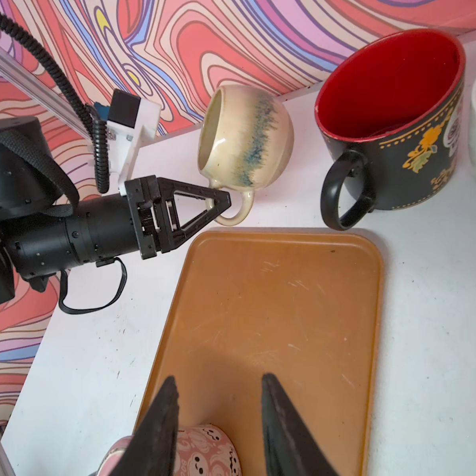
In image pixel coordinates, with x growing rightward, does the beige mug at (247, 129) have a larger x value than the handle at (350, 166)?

No.

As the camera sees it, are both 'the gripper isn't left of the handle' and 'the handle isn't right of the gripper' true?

No.

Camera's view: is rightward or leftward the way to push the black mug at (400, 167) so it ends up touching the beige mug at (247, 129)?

Leftward.

